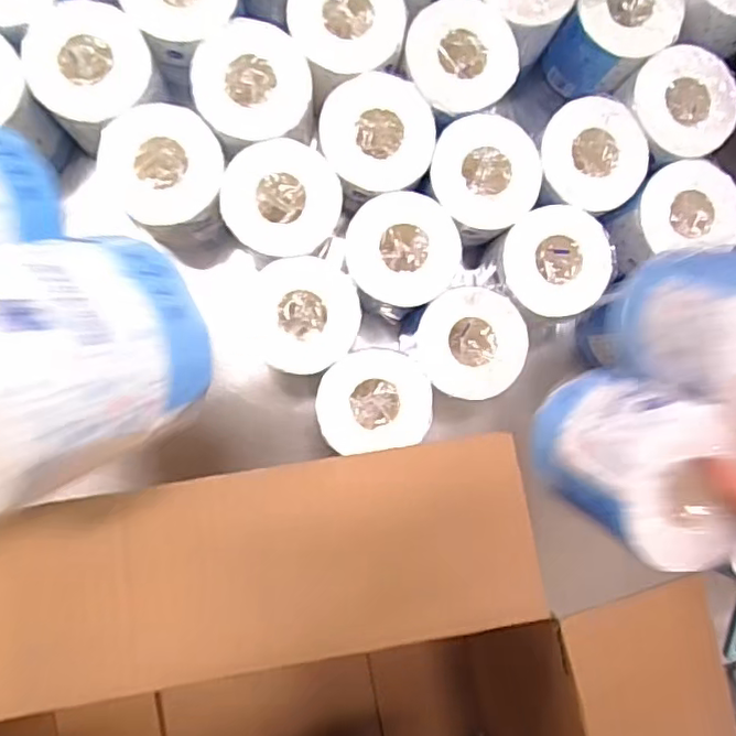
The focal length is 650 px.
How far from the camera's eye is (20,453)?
23.0 cm

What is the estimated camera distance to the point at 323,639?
0.334 meters

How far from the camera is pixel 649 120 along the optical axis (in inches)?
23.30

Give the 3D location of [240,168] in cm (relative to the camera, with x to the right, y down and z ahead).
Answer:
(-10.6, -16.7, 55.4)

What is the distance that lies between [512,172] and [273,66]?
8.77 inches

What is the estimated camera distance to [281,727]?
2.057 feet

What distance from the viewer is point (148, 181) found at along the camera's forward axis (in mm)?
544

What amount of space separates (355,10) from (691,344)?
405 millimetres

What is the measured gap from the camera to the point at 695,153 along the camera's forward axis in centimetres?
59.5

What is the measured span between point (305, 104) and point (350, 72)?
0.163 ft

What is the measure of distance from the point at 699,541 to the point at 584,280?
278mm

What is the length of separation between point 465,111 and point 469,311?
174 mm

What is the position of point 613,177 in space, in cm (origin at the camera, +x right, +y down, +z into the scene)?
(22.0, -17.0, 58.3)

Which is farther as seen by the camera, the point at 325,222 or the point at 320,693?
the point at 320,693

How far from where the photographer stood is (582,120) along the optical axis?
0.587m

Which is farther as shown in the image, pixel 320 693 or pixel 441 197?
pixel 320 693

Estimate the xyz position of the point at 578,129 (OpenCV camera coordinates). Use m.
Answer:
(0.190, -0.214, 0.588)

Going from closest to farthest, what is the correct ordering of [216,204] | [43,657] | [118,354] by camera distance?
1. [118,354]
2. [43,657]
3. [216,204]

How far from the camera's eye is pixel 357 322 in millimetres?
563

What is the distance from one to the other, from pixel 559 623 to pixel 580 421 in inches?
4.82

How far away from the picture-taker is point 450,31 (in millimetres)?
573

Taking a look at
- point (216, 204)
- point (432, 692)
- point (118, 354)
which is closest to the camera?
point (118, 354)

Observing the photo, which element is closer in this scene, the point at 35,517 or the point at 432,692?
the point at 35,517
